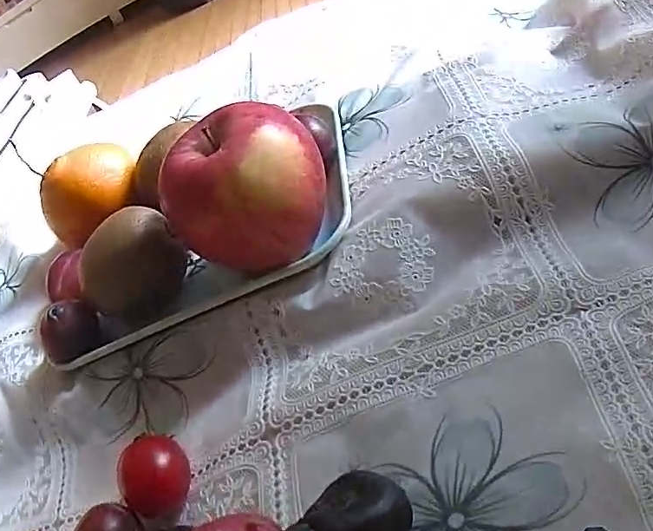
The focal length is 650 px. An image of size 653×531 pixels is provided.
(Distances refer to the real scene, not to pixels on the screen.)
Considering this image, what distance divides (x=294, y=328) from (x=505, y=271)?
0.098m

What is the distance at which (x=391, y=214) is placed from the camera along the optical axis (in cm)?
29.9

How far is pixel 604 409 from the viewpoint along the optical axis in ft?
0.674

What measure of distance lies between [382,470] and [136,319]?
0.536 ft

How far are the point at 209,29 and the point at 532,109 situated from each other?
1.925 metres

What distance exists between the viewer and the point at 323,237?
30.9 centimetres

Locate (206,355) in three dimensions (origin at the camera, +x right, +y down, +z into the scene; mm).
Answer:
(-59, 42, 313)

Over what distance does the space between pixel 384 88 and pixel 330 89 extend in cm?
4.9

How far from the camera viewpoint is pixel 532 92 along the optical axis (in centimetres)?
33.0

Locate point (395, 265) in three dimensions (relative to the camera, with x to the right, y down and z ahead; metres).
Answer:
(0.031, 0.000, 0.289)

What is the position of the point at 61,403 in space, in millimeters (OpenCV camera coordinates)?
(-148, 69, 331)

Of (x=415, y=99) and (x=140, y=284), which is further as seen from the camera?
(x=415, y=99)

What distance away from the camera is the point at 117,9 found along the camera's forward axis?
2.577 m

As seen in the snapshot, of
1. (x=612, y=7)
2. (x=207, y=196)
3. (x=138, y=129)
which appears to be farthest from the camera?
(x=138, y=129)

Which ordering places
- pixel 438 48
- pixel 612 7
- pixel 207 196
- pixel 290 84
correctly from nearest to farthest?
1. pixel 207 196
2. pixel 612 7
3. pixel 438 48
4. pixel 290 84

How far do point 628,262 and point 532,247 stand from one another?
43 millimetres

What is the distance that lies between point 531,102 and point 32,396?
31.5cm

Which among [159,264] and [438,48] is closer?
[159,264]

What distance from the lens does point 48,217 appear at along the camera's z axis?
0.384m

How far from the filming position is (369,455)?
238 millimetres

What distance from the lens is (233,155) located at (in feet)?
0.893

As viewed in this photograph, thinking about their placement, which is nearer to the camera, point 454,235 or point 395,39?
point 454,235

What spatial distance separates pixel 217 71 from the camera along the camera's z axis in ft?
1.778
